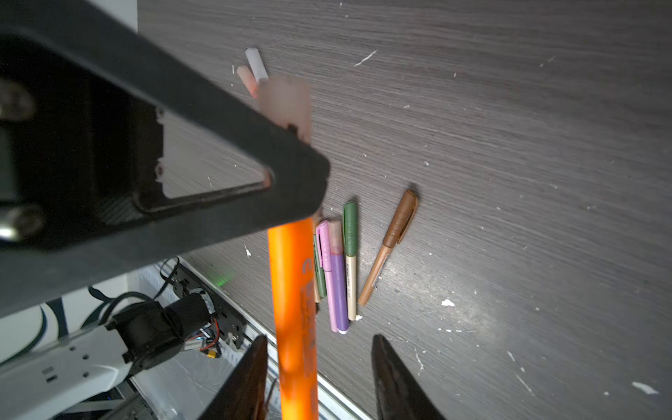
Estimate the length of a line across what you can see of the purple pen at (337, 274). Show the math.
Real span ≈ 13.5 cm
Endpoints: (334, 221), (342, 333)
Apparent span = sqrt((342 - 334)^2 + (333 - 221)^2) = 112 px
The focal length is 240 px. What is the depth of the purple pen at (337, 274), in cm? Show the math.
Distance = focal length * real span / apparent span = 240 * 13.5 / 112 = 28.9 cm
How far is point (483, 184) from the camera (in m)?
0.20
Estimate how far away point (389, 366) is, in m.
0.07
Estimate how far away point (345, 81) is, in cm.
25.1
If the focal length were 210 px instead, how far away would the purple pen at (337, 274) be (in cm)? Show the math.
Distance = focal length * real span / apparent span = 210 * 13.5 / 112 = 25.3 cm
